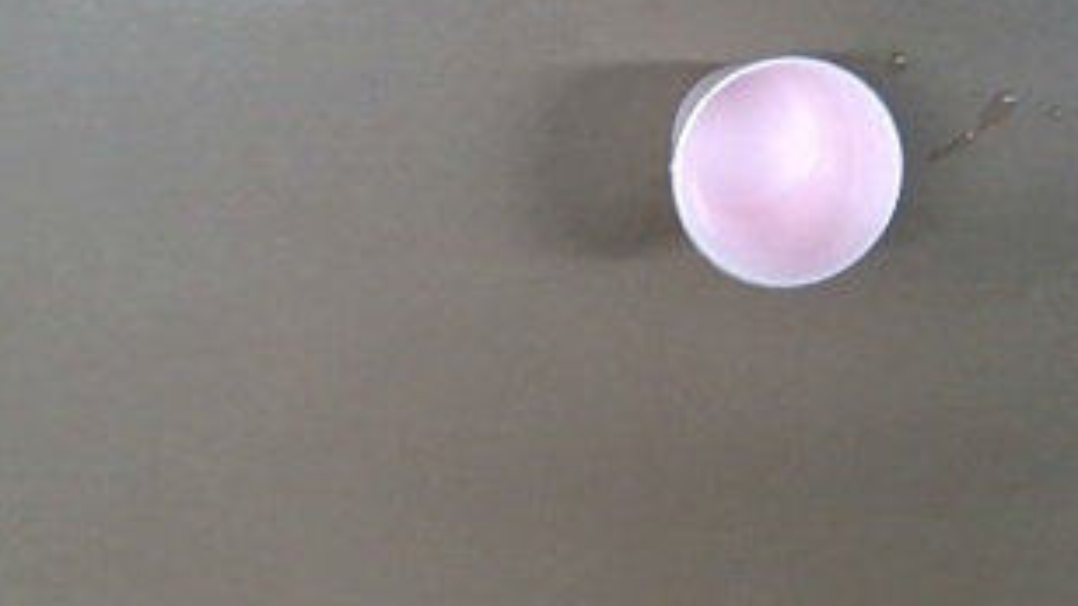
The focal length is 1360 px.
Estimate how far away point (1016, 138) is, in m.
0.532
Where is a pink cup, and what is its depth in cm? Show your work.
Location: (789, 148)
Edges: (673, 171), (901, 171)
Span in pixels = 901 - 673 = 228 px
Physical span: about 8.2 cm
Depth = focal length * physical span / span in pixels = 1360 * 8.2 / 228 = 48.9 cm
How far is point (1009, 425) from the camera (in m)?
0.557
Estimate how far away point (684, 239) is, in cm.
53.7
